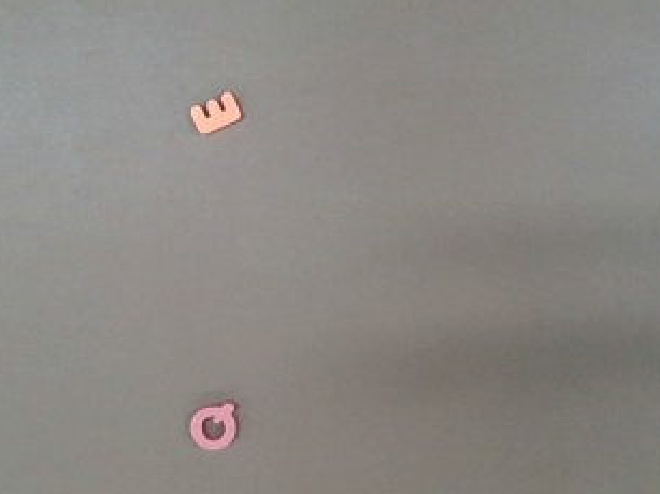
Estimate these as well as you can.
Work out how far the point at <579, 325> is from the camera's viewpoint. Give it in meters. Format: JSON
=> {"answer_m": 0.609}
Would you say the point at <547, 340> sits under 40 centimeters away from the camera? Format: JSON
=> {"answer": false}
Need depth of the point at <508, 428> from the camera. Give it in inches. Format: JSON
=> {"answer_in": 24.3}
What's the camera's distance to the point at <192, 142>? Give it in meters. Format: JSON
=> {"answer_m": 0.588}
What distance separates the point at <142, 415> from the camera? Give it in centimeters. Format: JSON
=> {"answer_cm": 60.8}
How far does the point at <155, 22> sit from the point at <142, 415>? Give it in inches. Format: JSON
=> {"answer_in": 11.1}
